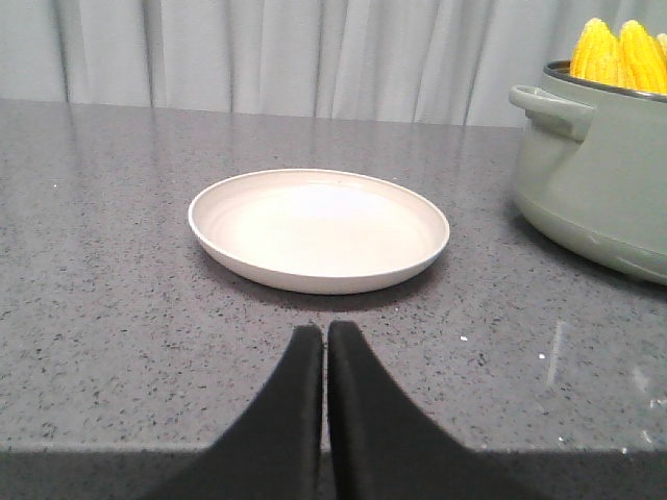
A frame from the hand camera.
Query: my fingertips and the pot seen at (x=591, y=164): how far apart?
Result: 31.6 cm
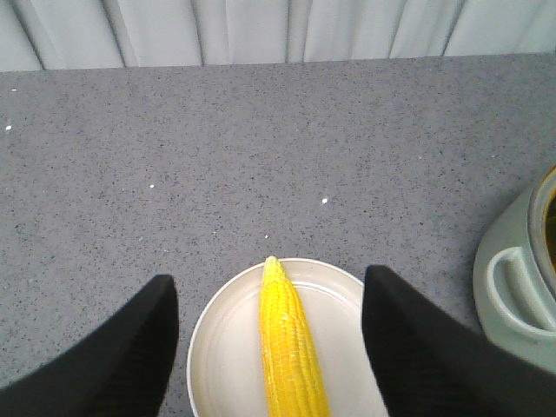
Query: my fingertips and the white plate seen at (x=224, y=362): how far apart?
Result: 31.5 cm
